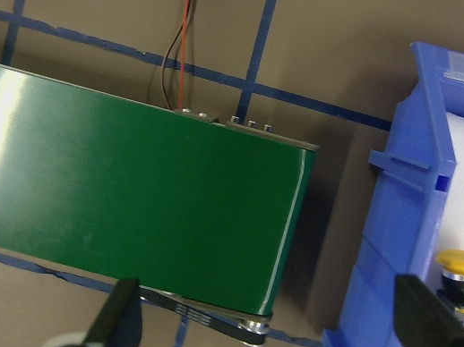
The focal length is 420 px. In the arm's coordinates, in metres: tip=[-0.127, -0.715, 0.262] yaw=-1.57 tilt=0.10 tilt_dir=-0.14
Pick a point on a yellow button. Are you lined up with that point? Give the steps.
Yellow button: pixel (459, 275)
Where the gripper would land: (247, 204)
Error right in the picture ~ 0.185 m
Error up in the picture ~ -0.070 m
Picture right, in the arm's axes = (cos(yaw), sin(yaw)) = (cos(-1.57), sin(-1.57)) = (0.001, -1.000)
Picture up, in the arm's axes = (-sin(yaw), cos(yaw)) = (1.000, 0.001)
Move = error right * picture right + error up * picture up = 0.185 * (0.001, -1.000) + (-0.070) * (1.000, 0.001) = (-0.070, -0.185) m
Goal = tip + move = (-0.127, -0.715) + (-0.070, -0.185) = (-0.197, -0.900) m
Length of the move = sqrt((-0.070)**2 + (-0.185)**2) = 0.198 m
Lined up (within 0.02 m)? 0.198 >= 0.02, so no
